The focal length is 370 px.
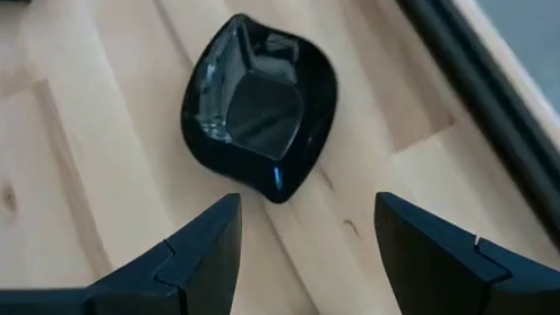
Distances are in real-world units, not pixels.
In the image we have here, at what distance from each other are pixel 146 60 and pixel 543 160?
9.45 inches

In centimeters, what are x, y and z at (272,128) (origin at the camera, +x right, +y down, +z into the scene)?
(-0.5, -1.8, 21.9)

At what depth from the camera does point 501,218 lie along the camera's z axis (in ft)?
0.645

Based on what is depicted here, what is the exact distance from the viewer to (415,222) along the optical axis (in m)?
0.083

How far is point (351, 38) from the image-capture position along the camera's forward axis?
0.228 metres

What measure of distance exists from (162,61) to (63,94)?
70mm

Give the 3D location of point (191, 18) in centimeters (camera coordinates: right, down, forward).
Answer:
(-5.9, -9.3, 24.4)

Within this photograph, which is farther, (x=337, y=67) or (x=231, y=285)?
(x=337, y=67)

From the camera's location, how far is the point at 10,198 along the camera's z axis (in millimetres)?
234

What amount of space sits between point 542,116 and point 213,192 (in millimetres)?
186

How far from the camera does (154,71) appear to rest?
0.239 metres

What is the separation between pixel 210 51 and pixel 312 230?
11.7 cm

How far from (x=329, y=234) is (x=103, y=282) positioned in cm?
15.9

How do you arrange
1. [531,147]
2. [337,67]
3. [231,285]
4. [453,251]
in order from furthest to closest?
1. [337,67]
2. [531,147]
3. [231,285]
4. [453,251]

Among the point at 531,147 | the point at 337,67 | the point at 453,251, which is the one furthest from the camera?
the point at 337,67

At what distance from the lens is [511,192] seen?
7.81 inches

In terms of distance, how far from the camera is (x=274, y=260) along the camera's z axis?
207 mm

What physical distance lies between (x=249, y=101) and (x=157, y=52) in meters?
0.074

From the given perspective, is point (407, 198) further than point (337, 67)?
No

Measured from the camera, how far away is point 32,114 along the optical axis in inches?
9.60

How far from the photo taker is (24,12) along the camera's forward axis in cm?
26.1

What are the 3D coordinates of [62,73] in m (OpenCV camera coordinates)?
(-0.147, -0.057, 0.247)
